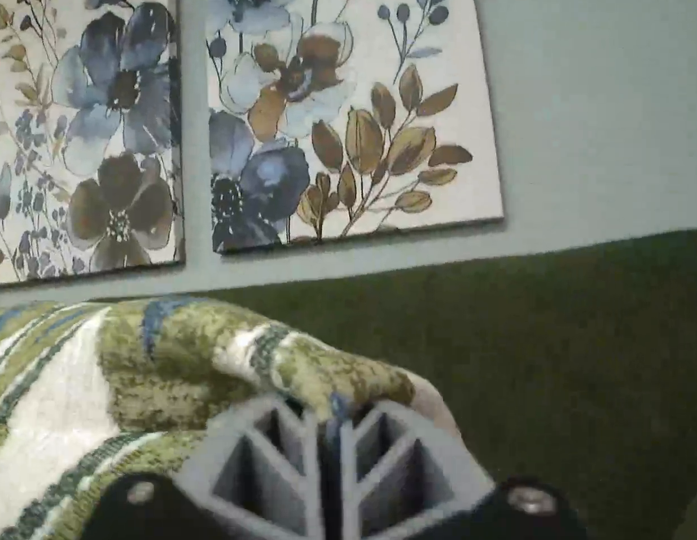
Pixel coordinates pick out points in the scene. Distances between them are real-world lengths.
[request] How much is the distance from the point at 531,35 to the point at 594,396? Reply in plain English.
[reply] Straight line: 76.2 cm.
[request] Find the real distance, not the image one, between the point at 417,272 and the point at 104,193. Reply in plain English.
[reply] About 89.8 cm apart.
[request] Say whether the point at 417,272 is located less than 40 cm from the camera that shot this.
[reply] No.
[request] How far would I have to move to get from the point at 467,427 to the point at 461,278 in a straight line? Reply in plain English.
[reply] Somewhere around 19.2 cm.
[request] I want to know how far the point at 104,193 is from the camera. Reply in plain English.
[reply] Depth: 128.7 cm.
